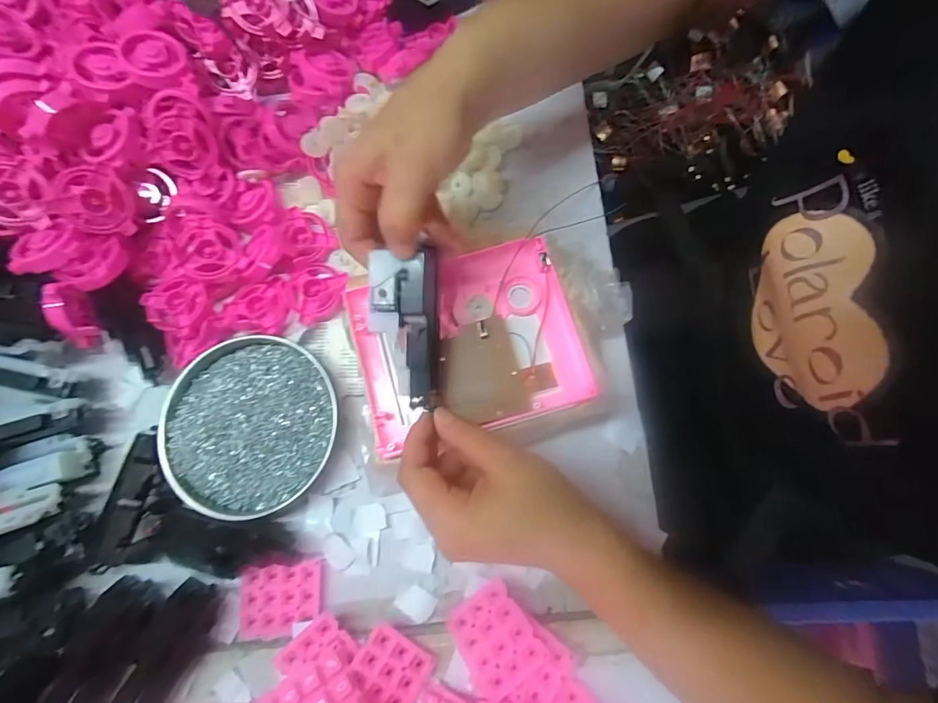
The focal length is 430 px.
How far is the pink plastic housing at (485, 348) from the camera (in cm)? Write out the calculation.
Opposite edges: (361, 373), (573, 313)
Physical size ≈ 17.3 cm
Size in pixels = √((573 - 361)² + (373 - 313)²) = 220 px
Depth = focal length × physical size / size in pixels = 430 × 17.3 / 220 = 33.8 cm
